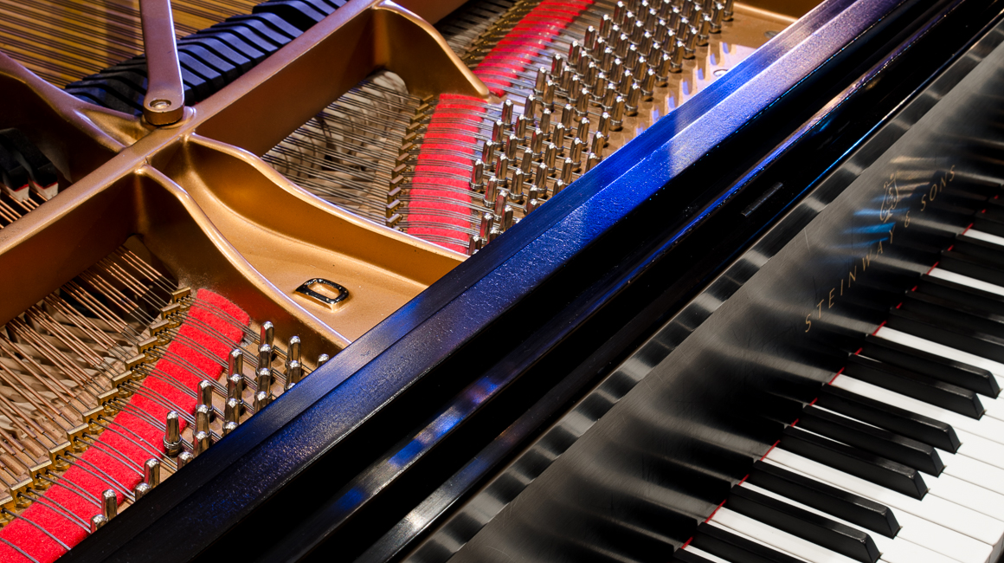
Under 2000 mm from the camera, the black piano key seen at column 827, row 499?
yes
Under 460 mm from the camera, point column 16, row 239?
no
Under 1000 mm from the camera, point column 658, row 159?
yes
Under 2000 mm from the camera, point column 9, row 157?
yes
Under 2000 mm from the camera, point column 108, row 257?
yes
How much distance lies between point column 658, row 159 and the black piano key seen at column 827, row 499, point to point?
~226 mm
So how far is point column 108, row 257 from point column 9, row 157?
~90 mm
